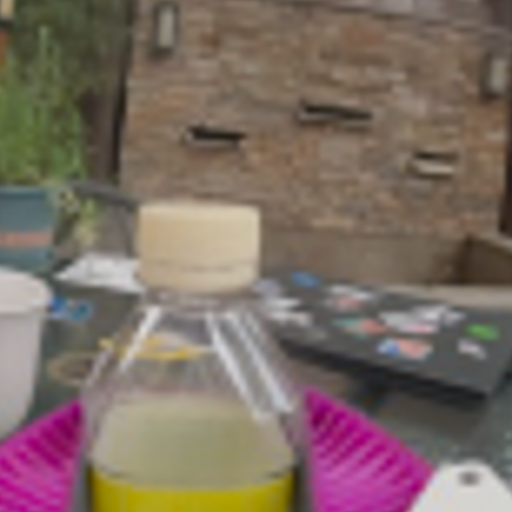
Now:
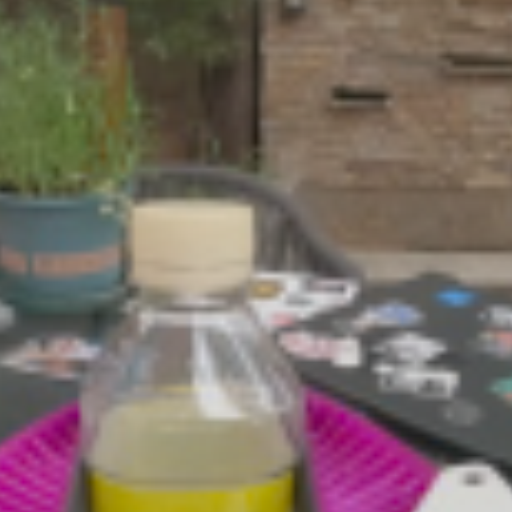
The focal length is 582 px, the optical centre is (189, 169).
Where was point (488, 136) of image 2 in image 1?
[336, 181]
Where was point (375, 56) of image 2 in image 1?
[234, 100]
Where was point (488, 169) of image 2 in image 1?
[334, 211]
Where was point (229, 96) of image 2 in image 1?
[94, 126]
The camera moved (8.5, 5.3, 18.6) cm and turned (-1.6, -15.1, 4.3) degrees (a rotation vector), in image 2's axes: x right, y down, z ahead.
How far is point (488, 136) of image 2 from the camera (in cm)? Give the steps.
In image 1: (336, 181)
Lens distortion: too large to triangulate
Estimated depth: about 274.3 cm
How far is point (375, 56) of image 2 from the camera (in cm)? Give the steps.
In image 1: (234, 100)
Lens distortion: too large to triangulate
Estimated depth: about 277.6 cm
